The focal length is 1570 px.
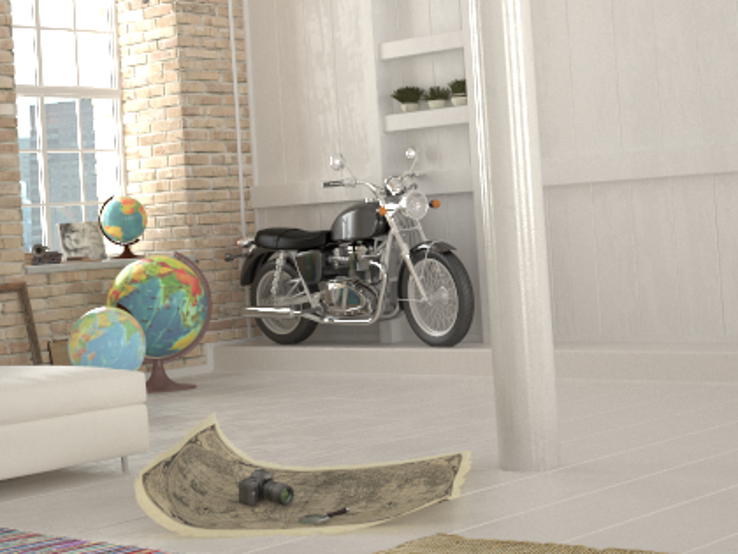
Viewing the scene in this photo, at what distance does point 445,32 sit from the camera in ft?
34.0

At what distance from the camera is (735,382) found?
8.54m

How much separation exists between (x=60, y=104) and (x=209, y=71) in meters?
1.11

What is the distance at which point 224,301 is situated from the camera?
11356 millimetres

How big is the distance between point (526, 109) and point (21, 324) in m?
4.98

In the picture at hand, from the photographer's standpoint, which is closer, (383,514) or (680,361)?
(383,514)

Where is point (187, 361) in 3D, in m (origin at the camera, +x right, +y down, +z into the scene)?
(-1.29, 0.59, 11.07)

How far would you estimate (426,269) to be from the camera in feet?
34.9

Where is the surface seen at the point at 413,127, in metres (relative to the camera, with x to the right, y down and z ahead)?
(0.30, -1.00, 10.44)

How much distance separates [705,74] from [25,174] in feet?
15.5

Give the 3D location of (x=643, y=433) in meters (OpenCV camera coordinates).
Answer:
(1.19, 0.67, 6.92)

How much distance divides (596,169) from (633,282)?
0.72 m

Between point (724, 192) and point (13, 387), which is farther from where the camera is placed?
point (724, 192)

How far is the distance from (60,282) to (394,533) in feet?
18.7

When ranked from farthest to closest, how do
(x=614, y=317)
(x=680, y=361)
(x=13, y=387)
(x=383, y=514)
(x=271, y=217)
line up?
1. (x=271, y=217)
2. (x=614, y=317)
3. (x=680, y=361)
4. (x=13, y=387)
5. (x=383, y=514)

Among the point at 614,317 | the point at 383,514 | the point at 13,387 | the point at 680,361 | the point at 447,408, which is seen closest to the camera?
the point at 383,514

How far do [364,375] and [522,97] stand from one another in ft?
14.7

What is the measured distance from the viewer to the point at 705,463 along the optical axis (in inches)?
238

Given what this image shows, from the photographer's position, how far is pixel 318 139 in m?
11.2

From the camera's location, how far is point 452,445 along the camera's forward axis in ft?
22.5

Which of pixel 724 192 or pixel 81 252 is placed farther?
pixel 81 252

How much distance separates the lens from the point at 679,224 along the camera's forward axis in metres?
9.34

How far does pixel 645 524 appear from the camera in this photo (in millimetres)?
4930
